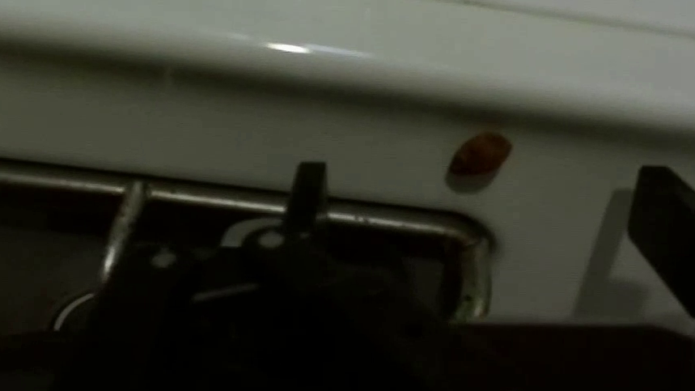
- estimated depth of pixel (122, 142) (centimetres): 16.0
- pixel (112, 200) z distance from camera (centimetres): 17.1
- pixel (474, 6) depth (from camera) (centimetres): 15.7
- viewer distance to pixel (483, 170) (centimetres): 15.8
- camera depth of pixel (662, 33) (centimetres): 16.0
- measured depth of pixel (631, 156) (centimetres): 15.3
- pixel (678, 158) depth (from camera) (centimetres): 15.2
